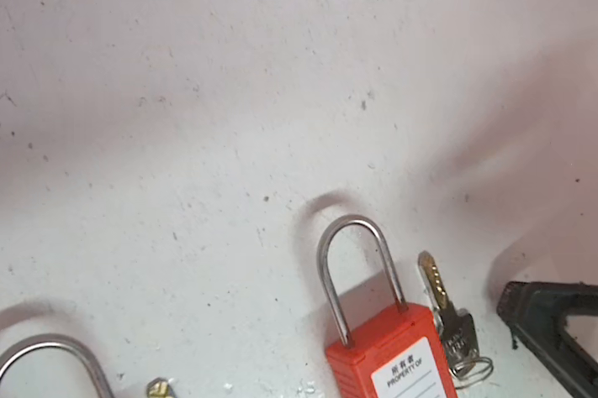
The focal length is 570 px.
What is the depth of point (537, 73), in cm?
27.2
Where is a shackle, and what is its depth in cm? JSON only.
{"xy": [34, 343], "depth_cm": 15.2}
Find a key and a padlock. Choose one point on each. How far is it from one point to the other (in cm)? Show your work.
Key: pixel (455, 326), depth ≈ 24.3 cm
Padlock: pixel (388, 360), depth ≈ 20.2 cm
Gap in the image plane ≈ 3.3 cm
Depth gap = 24.3 − 20.2 = 4.1 cm
Total distance = √(gap in the image plane² + depth gap²) = √(3.3² + 4.1²) = 5.3 cm
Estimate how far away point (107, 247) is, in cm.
17.3
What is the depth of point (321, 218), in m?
0.211
